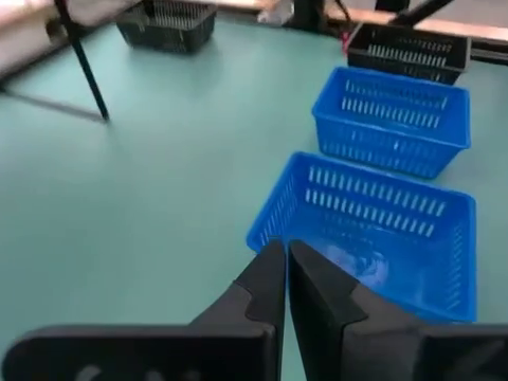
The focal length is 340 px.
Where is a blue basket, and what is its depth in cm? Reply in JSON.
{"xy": [386, 223], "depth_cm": 31.1}
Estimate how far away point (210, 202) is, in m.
0.347
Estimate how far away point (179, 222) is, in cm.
33.1
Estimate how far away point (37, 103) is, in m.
0.479
